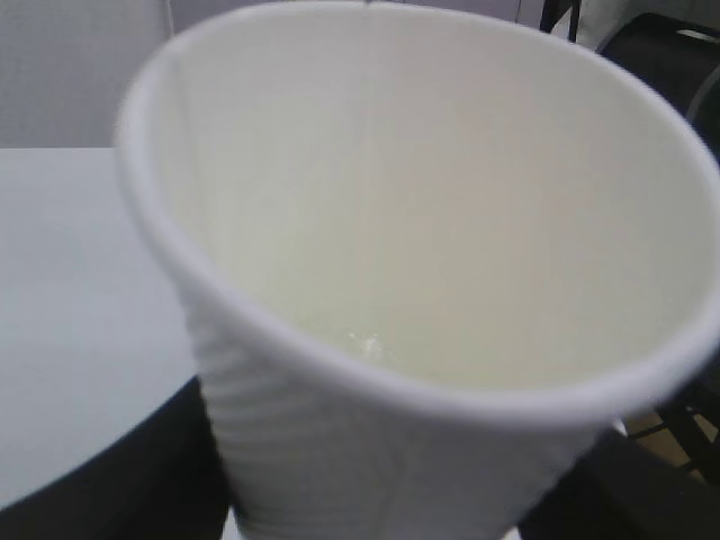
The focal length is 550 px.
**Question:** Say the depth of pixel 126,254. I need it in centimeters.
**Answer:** 42.6cm

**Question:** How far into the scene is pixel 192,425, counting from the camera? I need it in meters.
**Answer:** 0.076m

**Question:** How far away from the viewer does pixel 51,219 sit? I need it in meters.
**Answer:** 0.461m

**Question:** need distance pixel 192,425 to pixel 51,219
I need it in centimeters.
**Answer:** 45.2cm

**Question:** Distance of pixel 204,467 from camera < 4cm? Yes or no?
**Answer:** no

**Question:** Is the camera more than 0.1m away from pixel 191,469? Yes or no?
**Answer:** no

